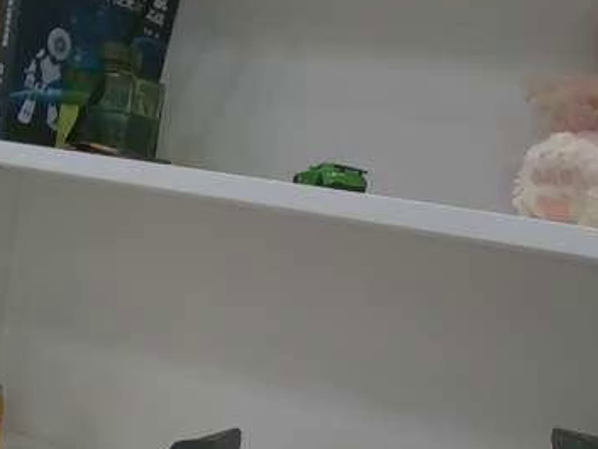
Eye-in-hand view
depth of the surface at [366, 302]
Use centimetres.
68.7

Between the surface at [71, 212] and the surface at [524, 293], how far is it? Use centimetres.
54.0

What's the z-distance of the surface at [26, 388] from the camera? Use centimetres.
85.2

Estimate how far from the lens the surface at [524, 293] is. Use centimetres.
62.6

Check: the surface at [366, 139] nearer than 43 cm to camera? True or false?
False.

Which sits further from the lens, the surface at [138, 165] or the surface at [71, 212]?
surface at [71, 212]

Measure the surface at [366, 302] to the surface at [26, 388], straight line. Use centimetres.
46.1

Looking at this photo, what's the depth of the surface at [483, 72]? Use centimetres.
65.4

